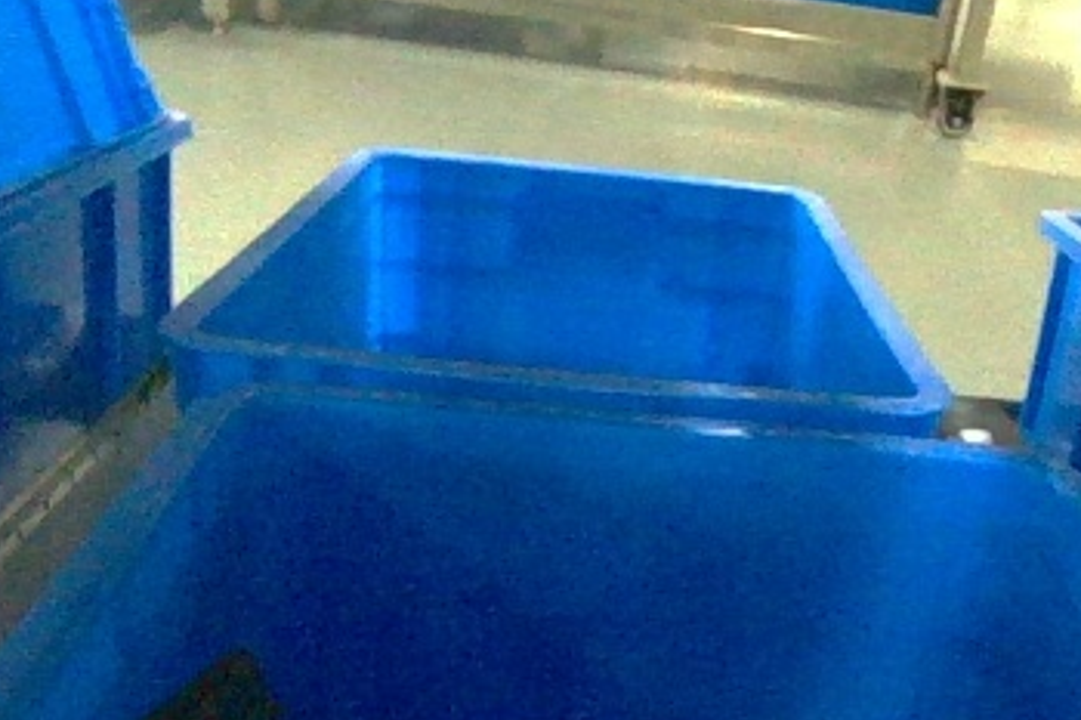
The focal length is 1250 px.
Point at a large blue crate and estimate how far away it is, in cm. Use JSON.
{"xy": [486, 279], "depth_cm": 87.8}
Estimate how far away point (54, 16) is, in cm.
69.5
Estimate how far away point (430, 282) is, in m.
0.876
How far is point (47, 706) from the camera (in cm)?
28.6
